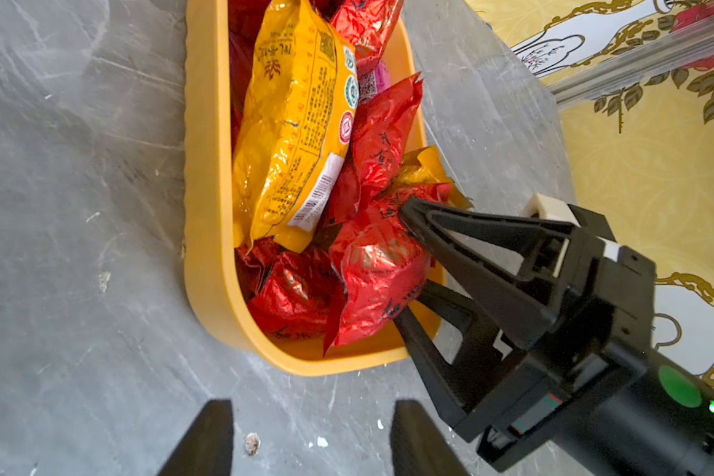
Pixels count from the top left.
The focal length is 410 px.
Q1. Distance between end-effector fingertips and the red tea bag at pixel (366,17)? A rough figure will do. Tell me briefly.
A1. It measures 0.21 m.

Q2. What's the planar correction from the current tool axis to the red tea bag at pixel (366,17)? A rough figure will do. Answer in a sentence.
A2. The gripper should go 0.04 m to the right and 0.06 m up.

